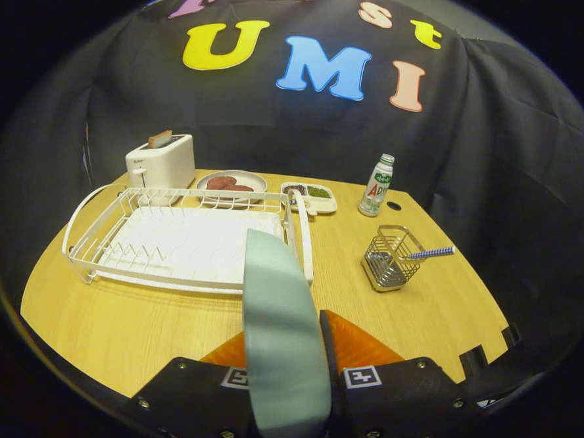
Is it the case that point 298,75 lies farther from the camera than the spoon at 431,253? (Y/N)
Y
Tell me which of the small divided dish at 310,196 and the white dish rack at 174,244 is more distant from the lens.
small divided dish
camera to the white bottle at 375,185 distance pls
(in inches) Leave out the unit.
22
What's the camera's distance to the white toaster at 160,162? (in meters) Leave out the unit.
0.41
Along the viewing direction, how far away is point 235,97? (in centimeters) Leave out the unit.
65
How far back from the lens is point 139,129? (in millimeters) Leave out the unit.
625
